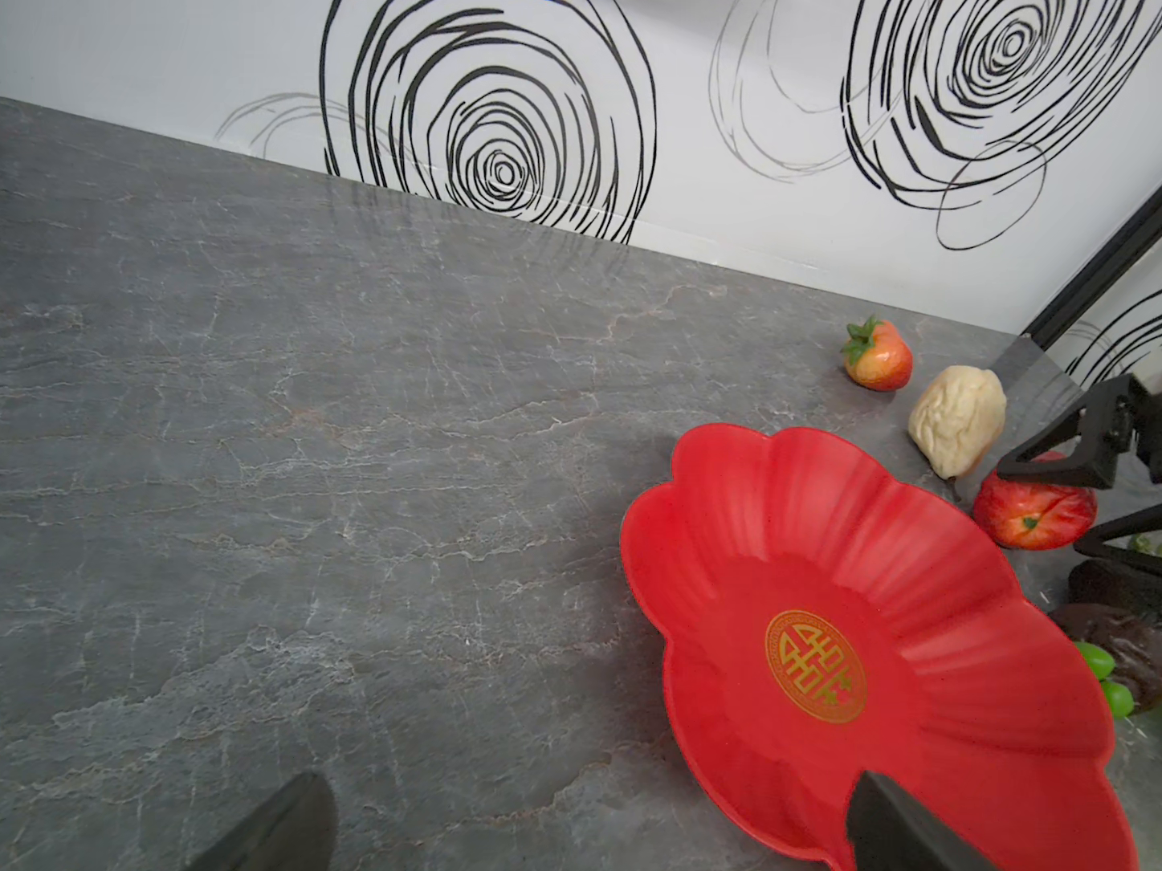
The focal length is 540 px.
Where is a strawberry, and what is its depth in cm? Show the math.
Pixel: (879, 362)
Edge pixels: (865, 323), (888, 390)
Size in pixels = √((888 - 865)² + (390 - 323)²) = 71 px
Actual size ≈ 6.2 cm
Depth = focal length · actual size / size in pixels = 540 · 6.2 / 71 = 47.2 cm
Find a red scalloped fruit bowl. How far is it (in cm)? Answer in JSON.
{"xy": [863, 646], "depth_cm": 31.3}
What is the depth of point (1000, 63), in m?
0.534
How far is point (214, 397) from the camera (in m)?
0.296
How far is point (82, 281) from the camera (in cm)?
32.1
